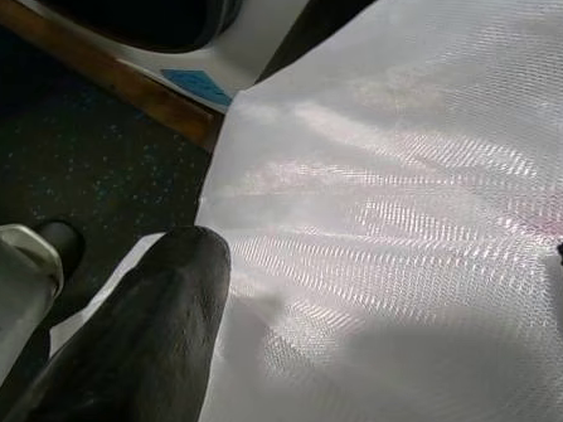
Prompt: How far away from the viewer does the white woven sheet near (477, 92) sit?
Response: approximately 140 millimeters

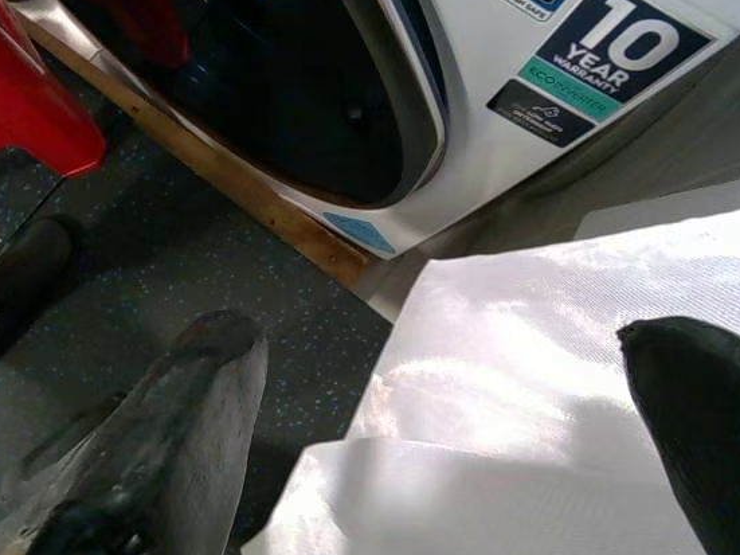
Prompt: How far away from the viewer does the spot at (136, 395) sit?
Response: approximately 68 millimeters

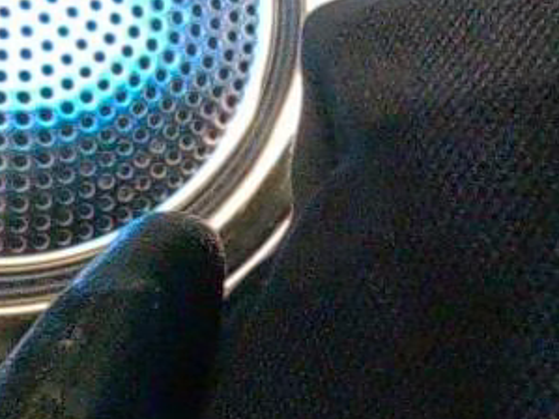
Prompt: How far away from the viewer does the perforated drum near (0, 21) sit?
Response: approximately 466 millimeters

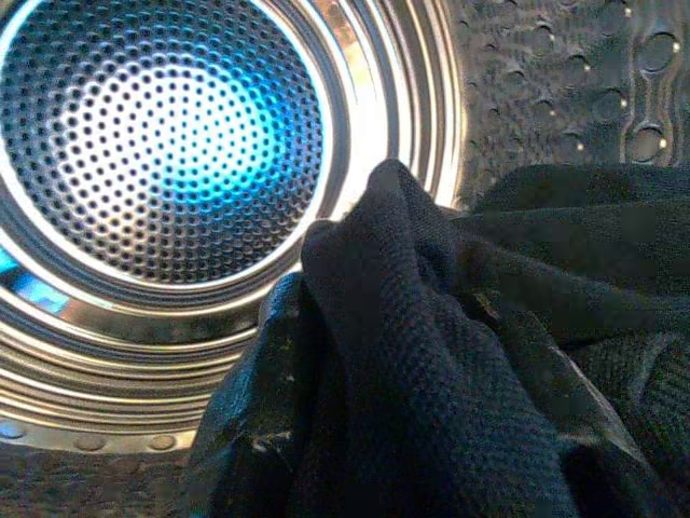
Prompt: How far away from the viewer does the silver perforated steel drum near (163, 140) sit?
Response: approximately 464 millimeters

